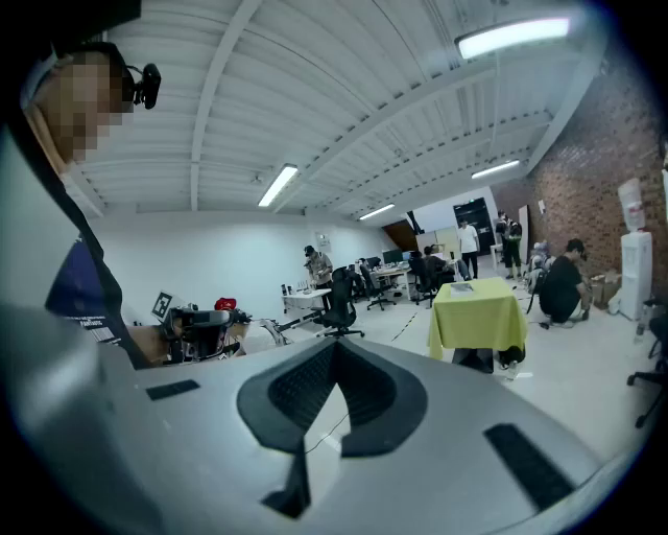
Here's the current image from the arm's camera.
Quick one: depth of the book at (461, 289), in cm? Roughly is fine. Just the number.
107
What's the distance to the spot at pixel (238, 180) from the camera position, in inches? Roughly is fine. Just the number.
91
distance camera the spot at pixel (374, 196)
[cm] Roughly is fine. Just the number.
446
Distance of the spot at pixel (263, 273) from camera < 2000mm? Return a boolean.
false
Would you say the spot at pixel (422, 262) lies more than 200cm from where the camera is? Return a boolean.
true
